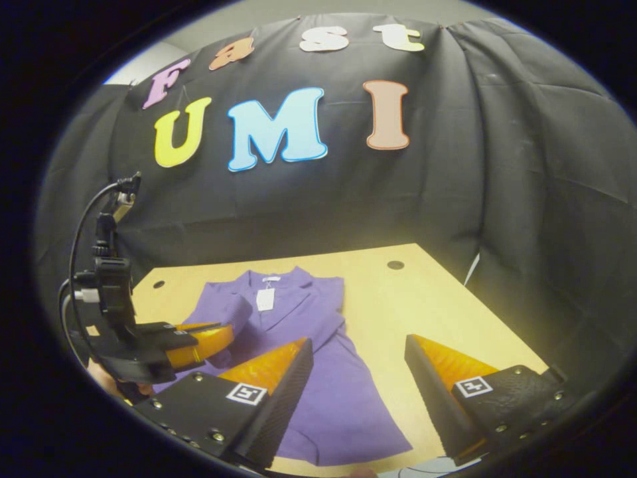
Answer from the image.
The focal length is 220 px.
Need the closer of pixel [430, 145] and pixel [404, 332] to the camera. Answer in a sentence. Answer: The nearer to the camera, of pixel [430, 145] and pixel [404, 332], is pixel [404, 332].
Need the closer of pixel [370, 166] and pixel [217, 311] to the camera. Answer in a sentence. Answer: The nearer to the camera, of pixel [370, 166] and pixel [217, 311], is pixel [217, 311].
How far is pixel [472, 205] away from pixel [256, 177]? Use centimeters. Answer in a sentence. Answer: A straight line from pixel [472, 205] to pixel [256, 177] would be 79.6 cm long.
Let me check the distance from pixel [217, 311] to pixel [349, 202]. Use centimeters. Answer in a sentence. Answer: Measured point to point, pixel [217, 311] and pixel [349, 202] are 56.9 cm apart.
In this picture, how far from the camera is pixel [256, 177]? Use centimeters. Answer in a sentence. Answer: The distance from the camera to pixel [256, 177] is 69.1 cm.
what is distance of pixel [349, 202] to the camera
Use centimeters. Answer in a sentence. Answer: From where the picture was taken, pixel [349, 202] is about 72.9 cm away.
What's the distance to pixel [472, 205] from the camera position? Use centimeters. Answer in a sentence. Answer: Looking through the camera, pixel [472, 205] is about 64.2 cm away.
